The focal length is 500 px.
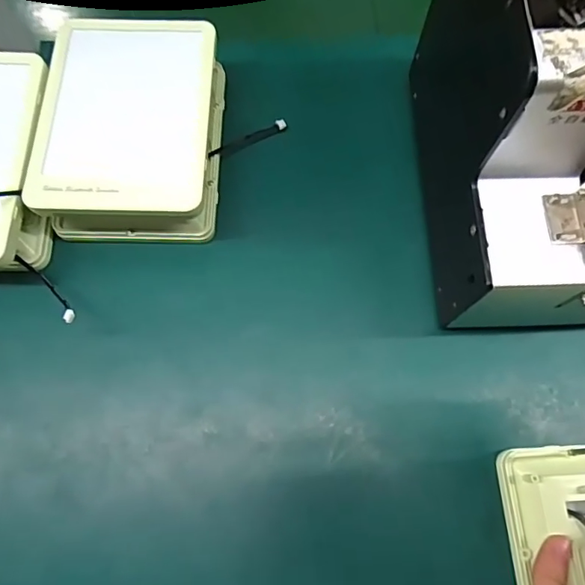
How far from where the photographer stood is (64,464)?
271mm

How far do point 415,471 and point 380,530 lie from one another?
1.43 inches

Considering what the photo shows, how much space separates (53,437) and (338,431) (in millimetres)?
158

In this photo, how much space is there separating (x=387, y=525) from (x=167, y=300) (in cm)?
18.0

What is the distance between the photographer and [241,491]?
263mm

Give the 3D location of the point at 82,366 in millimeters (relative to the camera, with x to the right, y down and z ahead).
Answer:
(-126, 45, 297)

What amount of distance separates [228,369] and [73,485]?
0.102 metres

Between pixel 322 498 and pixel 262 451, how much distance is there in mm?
40

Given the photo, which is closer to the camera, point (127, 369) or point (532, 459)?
point (532, 459)

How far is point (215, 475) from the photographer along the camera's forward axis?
0.266 metres

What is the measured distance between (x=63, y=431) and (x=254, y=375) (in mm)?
111

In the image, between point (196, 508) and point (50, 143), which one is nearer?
point (196, 508)

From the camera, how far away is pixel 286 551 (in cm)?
25.5

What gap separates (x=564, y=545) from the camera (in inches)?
9.43

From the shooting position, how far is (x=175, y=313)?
302mm

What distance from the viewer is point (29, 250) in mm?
301

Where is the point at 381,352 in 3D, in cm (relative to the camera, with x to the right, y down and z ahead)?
(5.2, 3.5, 29.1)

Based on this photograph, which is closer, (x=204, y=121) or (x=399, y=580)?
(x=399, y=580)

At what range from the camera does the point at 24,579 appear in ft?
0.843

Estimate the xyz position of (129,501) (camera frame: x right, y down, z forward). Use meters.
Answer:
(-0.087, 0.111, 0.263)

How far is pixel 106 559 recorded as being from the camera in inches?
10.06
